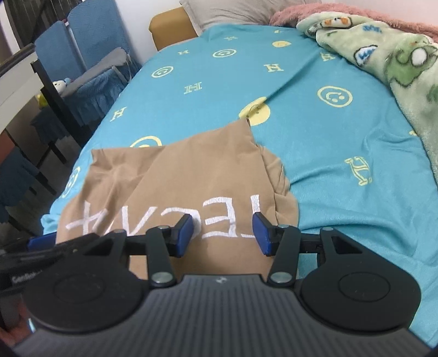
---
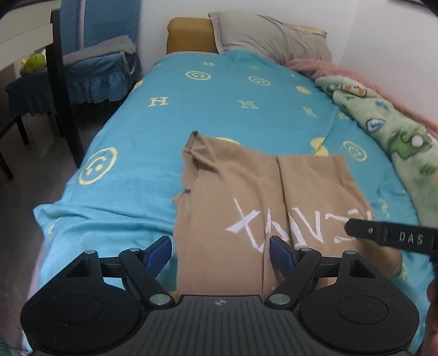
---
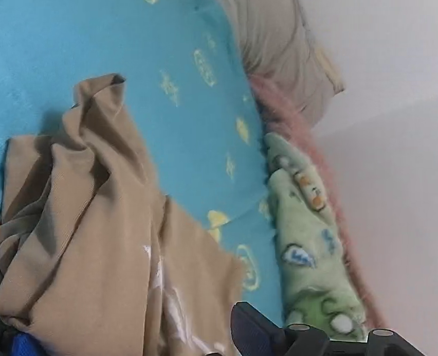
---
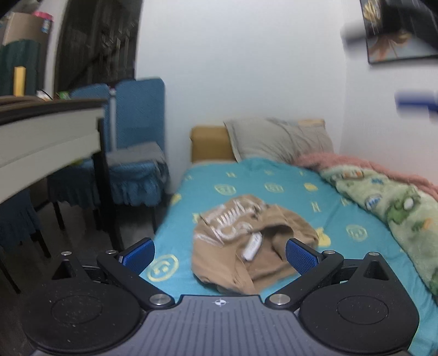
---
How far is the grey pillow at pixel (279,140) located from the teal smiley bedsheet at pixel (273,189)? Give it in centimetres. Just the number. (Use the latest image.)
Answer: 44.2
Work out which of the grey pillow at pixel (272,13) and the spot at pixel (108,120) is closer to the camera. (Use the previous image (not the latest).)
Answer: spot at pixel (108,120)
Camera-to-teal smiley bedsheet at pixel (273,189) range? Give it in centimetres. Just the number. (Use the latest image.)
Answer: 79.4
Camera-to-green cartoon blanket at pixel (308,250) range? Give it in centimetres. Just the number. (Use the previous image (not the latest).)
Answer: 77.3
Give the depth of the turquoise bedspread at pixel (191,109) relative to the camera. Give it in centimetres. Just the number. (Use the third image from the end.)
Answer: 38.9
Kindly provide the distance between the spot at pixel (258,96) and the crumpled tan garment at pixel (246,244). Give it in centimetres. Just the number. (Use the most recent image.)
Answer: 112.2
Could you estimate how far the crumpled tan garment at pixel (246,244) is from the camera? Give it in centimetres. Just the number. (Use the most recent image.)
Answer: 37.9
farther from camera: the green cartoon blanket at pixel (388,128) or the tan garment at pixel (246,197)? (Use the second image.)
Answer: green cartoon blanket
